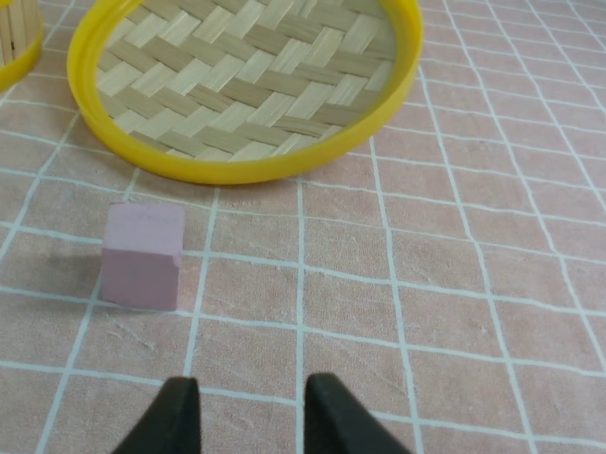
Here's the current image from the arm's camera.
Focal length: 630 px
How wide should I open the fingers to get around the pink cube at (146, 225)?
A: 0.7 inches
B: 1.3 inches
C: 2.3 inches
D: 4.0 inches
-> B
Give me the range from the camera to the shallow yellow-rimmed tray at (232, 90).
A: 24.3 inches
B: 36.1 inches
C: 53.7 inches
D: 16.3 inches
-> D
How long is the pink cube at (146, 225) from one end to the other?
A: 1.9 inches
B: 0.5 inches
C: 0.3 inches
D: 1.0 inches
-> A
